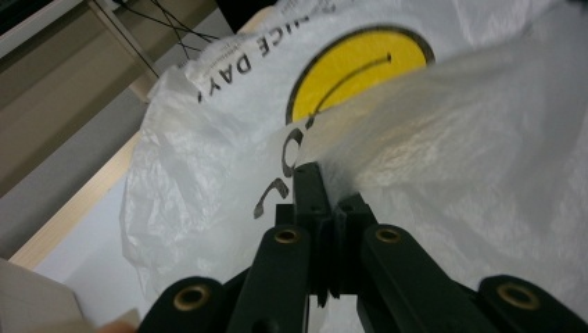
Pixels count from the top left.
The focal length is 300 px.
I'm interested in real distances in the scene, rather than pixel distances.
As the crow flies, pixel x=100, y=246 to pixel x=151, y=49 is 55.9 inches.
The scene depth at pixel x=65, y=117 is 50.0 inches.
The distance between the lens and pixel x=151, y=49 is 56.8 inches.
The vector from pixel x=56, y=58 to pixel x=38, y=174 has a length of 45.2 inches.
Looking through the camera, pixel x=100, y=246 is about 11.1 inches away.
